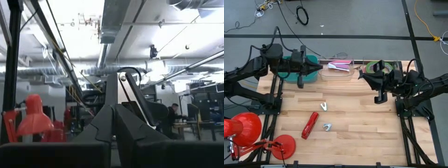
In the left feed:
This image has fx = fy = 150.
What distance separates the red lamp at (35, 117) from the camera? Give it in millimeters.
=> Around 481 mm
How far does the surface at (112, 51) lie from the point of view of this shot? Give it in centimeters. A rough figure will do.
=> Around 440 cm
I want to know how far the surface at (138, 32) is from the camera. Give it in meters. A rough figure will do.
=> Around 3.52 m
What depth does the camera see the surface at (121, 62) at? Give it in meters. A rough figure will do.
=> Around 4.87 m
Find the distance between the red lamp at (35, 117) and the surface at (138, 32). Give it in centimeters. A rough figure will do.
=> Around 341 cm
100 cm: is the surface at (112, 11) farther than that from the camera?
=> Yes
